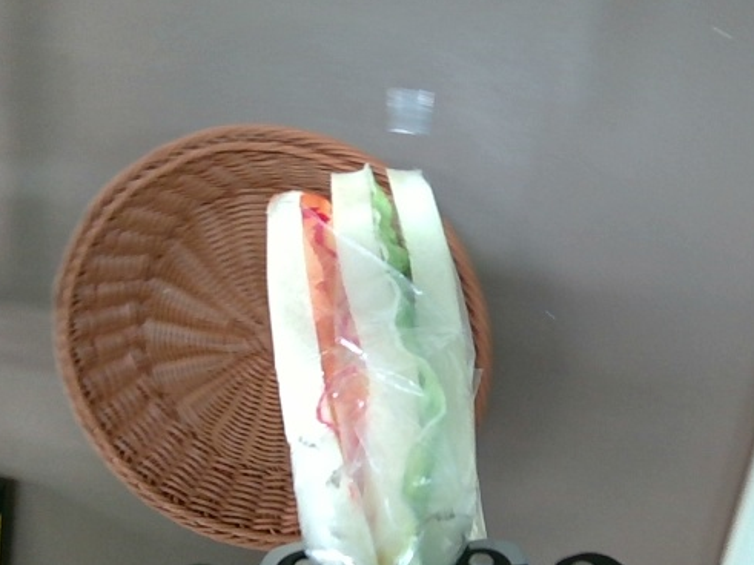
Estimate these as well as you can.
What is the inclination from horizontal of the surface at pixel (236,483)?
63 deg
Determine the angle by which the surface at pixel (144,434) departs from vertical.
28 deg
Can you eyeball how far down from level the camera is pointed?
77 deg
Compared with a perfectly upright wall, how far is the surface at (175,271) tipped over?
86 deg
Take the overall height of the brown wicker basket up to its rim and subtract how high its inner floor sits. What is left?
0.050 metres
